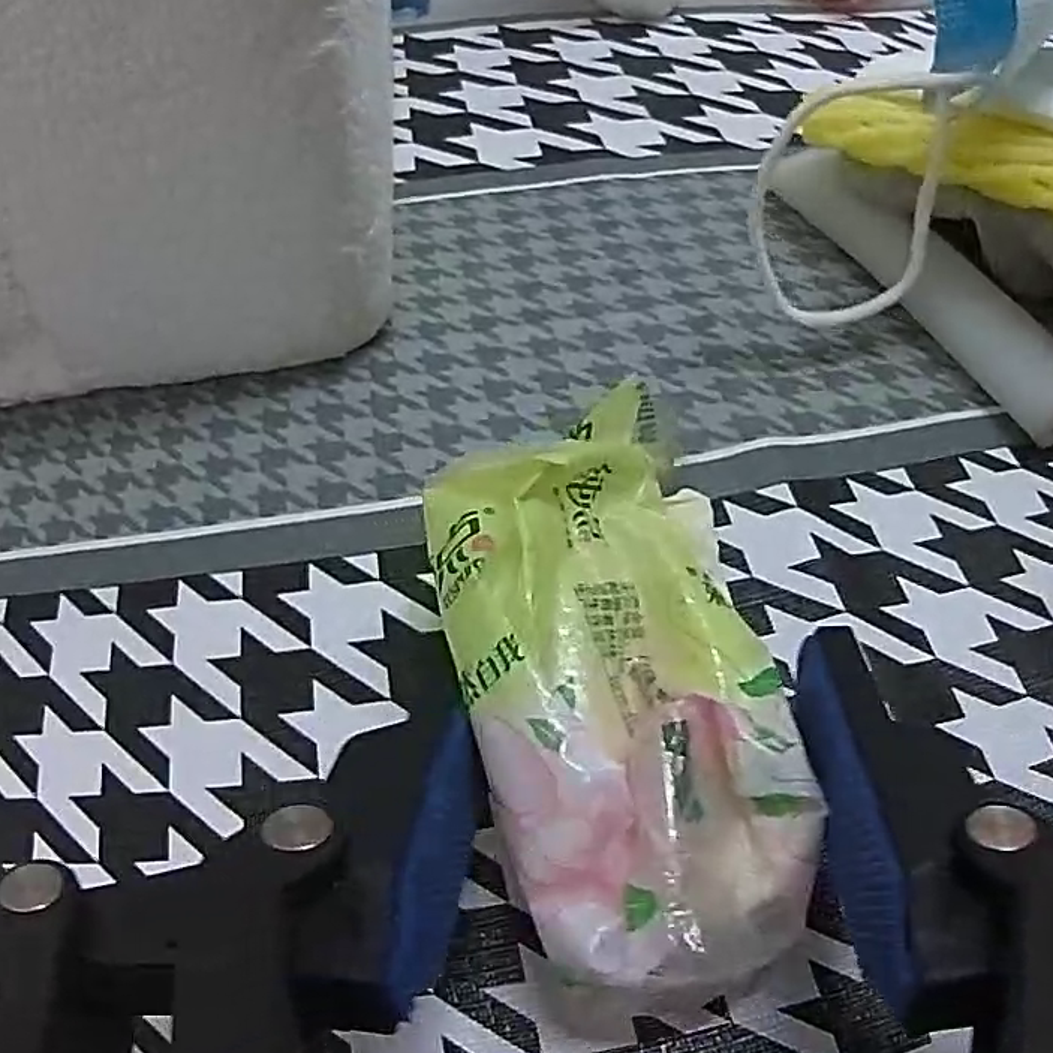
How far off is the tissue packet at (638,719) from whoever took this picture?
Estimated at 100 millimetres.
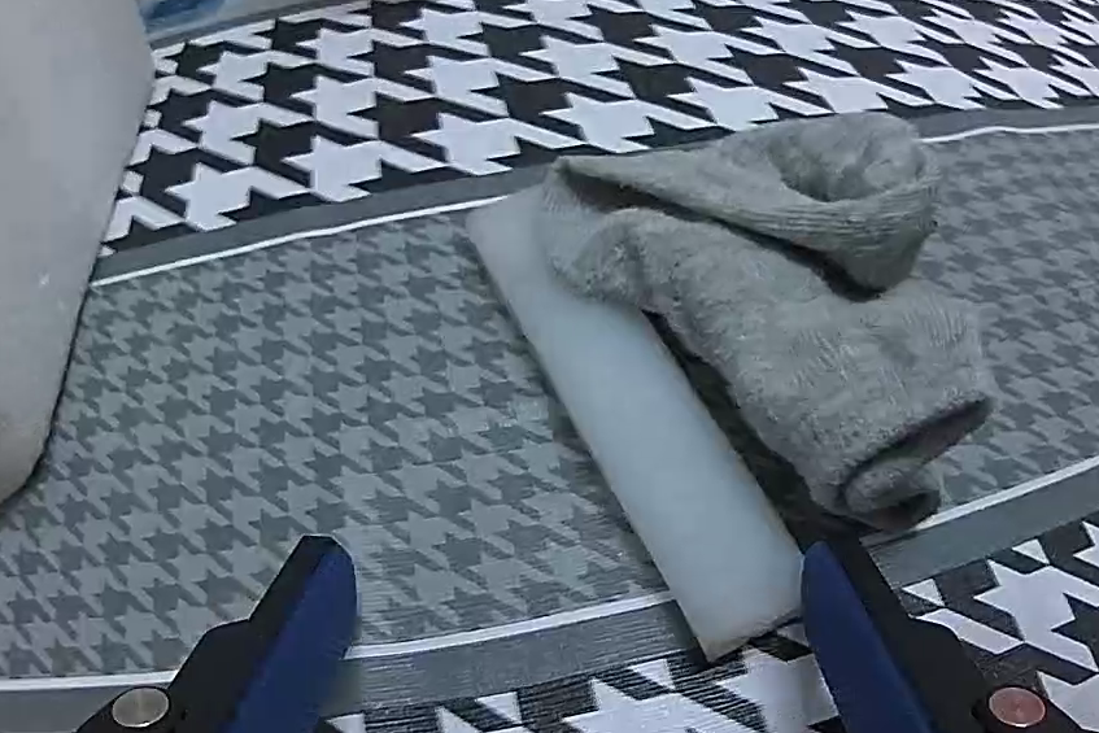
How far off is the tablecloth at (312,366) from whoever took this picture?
Estimated at 160 millimetres.
